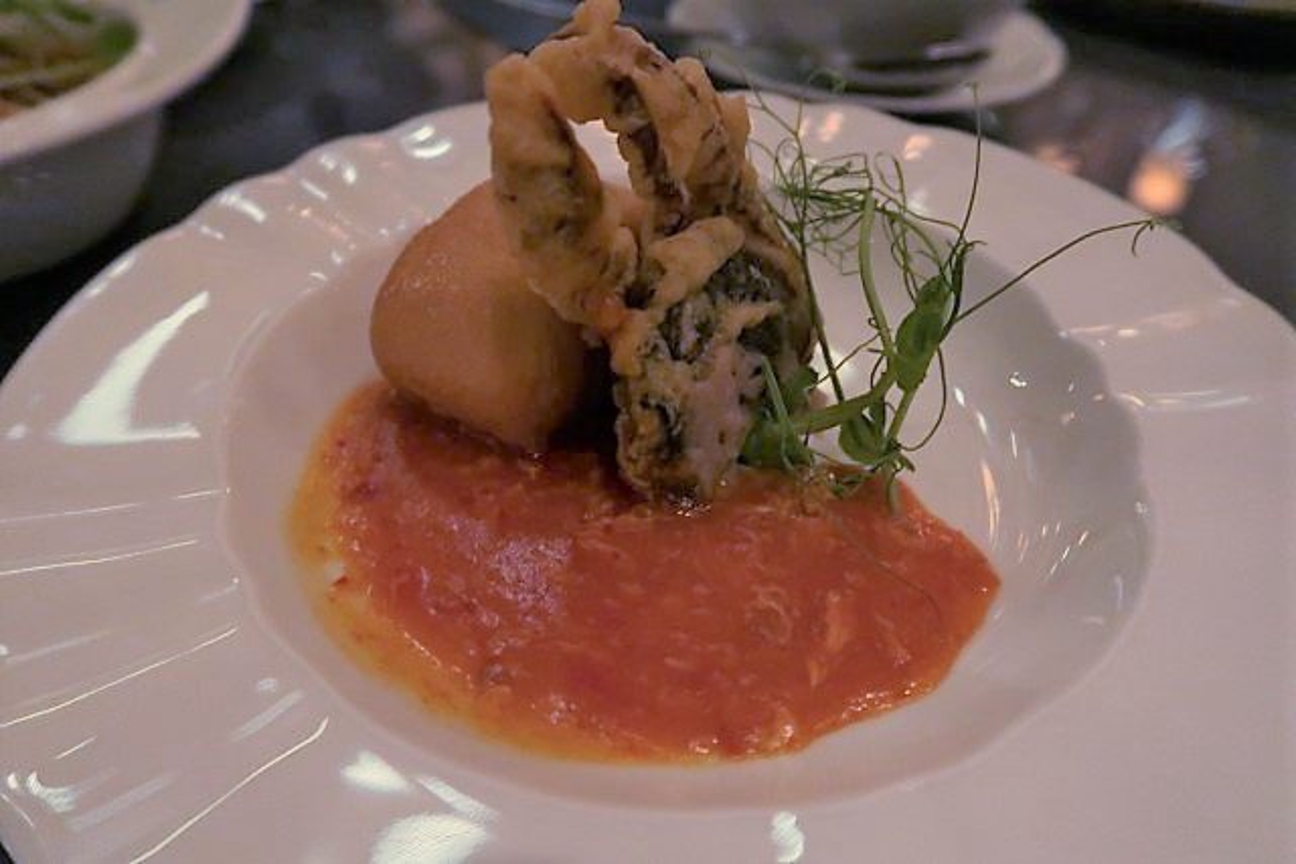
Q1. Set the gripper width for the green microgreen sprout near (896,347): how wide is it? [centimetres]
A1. Around 6.0 cm

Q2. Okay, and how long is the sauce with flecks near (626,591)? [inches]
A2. Around 4.3 in

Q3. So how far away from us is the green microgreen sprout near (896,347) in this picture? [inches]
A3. Around 11.4 in

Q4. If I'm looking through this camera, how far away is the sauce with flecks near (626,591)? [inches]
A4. Around 11.0 in

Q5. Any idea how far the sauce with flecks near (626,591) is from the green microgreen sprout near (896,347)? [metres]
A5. Around 0.061 m

